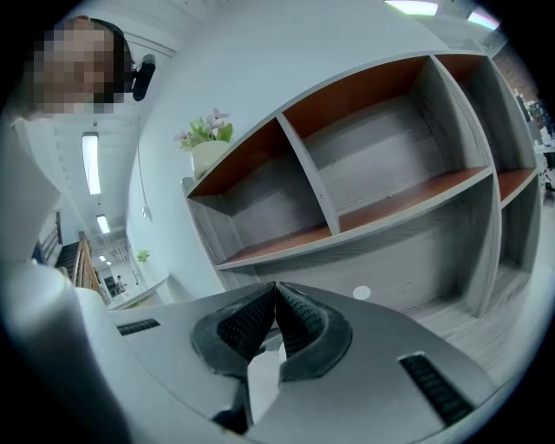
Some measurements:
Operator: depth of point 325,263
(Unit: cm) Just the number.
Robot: 32.5
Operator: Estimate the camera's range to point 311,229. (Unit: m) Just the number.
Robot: 0.283
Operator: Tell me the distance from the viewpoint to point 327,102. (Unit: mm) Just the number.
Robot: 172
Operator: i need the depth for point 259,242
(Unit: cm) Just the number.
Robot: 40.1
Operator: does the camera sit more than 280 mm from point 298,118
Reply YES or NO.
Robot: NO.
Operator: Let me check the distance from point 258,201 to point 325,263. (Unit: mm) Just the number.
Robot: 251
